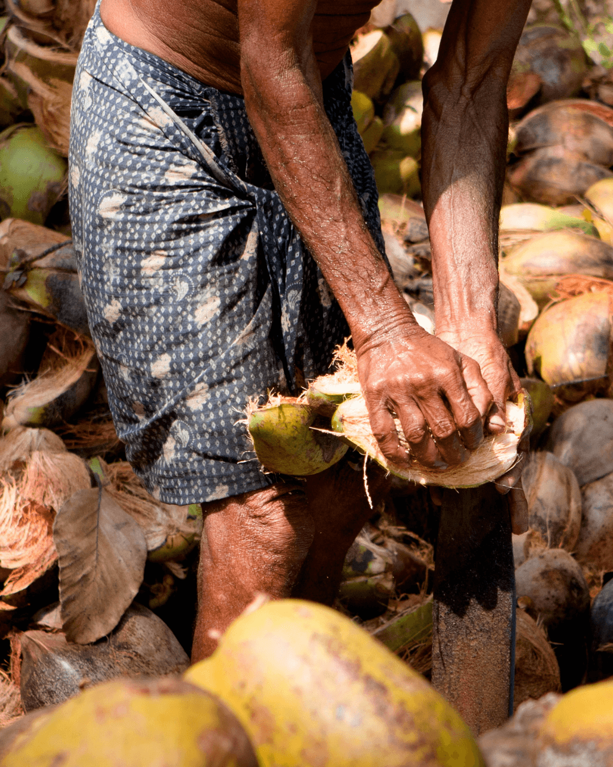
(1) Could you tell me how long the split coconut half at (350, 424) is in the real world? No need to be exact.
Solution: I'd guess 23 cm.
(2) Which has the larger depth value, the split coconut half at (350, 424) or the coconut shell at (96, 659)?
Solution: It would be the coconut shell.
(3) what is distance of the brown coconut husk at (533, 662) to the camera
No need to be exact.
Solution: Somewhere near 122 cm.
